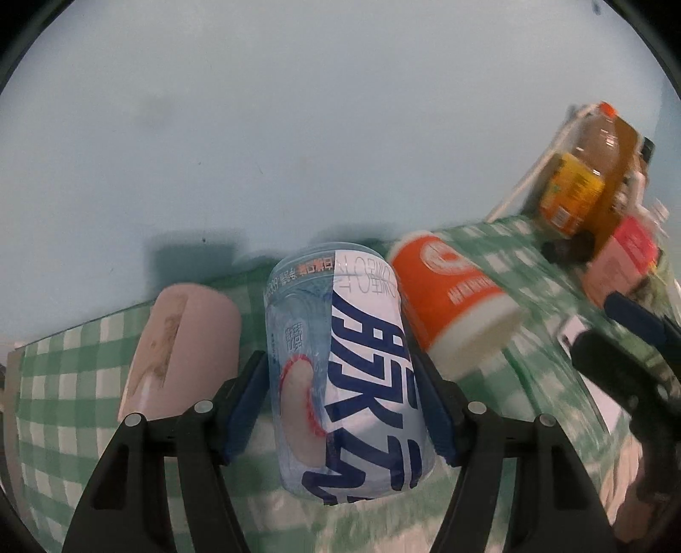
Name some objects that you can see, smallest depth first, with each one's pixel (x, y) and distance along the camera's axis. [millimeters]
- pink bottle: [187, 346], 129 mm
- orange and white cup: [456, 313], 152 mm

